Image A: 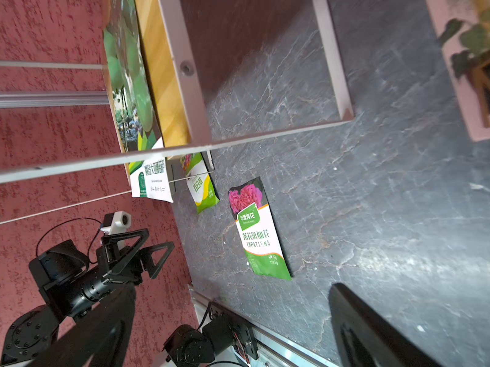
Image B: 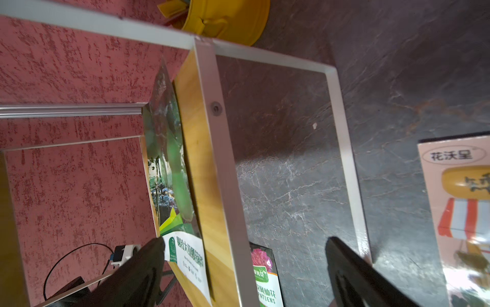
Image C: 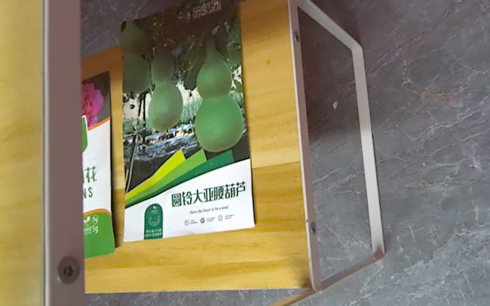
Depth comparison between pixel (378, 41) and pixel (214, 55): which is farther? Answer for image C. pixel (378, 41)
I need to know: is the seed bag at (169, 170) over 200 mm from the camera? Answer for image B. No
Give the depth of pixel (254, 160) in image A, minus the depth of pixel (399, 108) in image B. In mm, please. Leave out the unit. 172
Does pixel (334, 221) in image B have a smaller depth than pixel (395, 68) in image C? Yes
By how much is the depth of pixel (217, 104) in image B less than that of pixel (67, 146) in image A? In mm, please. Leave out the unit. 554
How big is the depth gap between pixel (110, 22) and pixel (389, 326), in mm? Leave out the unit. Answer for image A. 117
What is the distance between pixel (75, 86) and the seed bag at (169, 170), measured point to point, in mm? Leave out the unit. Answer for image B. 623
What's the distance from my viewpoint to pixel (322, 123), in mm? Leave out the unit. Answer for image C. 452
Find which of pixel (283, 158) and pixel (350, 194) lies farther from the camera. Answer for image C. pixel (350, 194)
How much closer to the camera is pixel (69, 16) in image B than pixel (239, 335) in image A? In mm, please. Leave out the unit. 398
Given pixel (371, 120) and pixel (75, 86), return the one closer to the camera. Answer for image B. pixel (371, 120)
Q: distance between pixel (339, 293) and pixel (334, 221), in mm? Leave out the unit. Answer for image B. 149
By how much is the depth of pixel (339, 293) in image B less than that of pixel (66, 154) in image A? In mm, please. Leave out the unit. 559
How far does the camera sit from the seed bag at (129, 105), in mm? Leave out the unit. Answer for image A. 190
